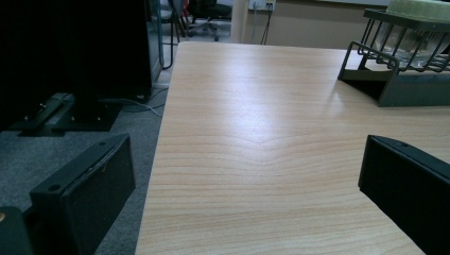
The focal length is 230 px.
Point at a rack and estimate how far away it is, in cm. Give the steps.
Pixel: (407, 85)
Opposite edges: (394, 15), (394, 105)
Size in the image = 105 - 15 = 90 px
Actual size ≈ 10.9 cm
Distance from the camera = focal length * actual size / size in the image = 230 * 10.9 / 90 = 27.9 cm
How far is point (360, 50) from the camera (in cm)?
33.5
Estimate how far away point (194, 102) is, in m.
0.272
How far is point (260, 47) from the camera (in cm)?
49.6
